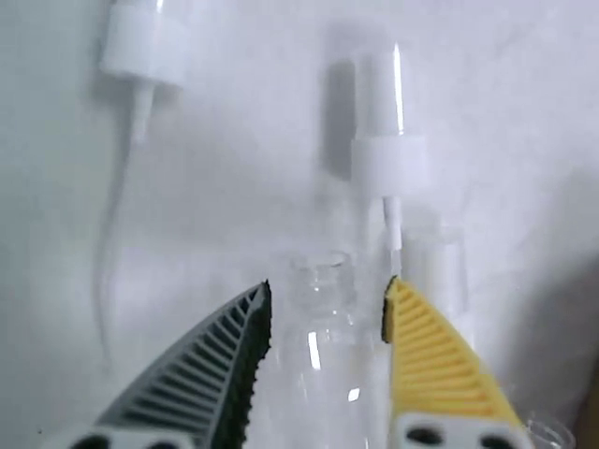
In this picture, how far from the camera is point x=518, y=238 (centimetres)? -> 14.1 centimetres.
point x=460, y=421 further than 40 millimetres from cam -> Yes.
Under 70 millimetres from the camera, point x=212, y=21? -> No.
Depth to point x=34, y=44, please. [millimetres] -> 120 millimetres.
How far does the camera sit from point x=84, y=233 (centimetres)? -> 13.7 centimetres.
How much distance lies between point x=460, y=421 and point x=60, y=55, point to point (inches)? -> 5.3 inches.
